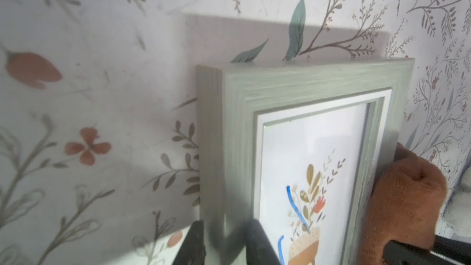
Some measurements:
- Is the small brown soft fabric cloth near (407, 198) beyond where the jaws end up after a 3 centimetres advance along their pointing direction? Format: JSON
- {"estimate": true}
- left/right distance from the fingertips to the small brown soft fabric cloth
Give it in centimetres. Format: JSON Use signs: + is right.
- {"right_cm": 11.9}
